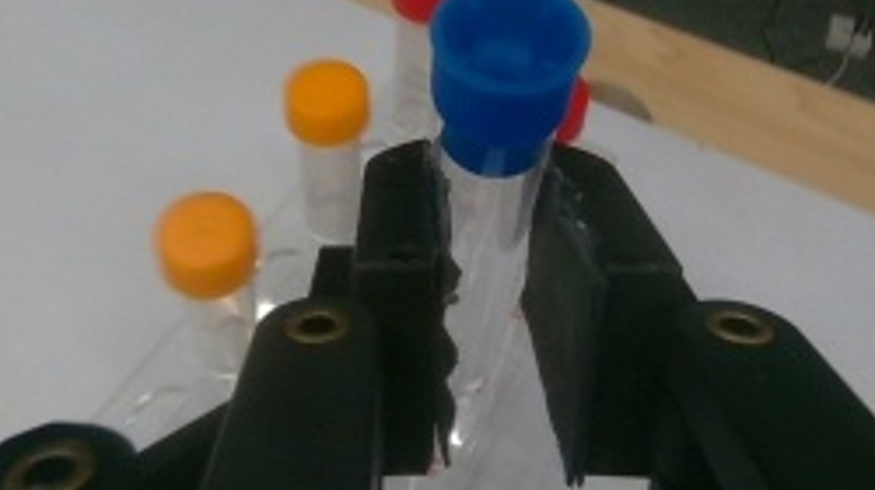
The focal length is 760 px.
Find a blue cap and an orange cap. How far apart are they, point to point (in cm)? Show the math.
Blue cap: pixel (509, 26), depth ≈ 7.4 cm
Orange cap: pixel (204, 225), depth ≈ 15.7 cm
Offset across the image ≈ 5.8 cm
Depth offset = 15.7 - 7.4 = 8.3 cm
Distance = √(offset across the image² + depth offset²) = √(5.8² + 8.3²) = 10.1 cm
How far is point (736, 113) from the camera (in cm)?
38.2
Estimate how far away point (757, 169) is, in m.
0.33
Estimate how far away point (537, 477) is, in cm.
24.7
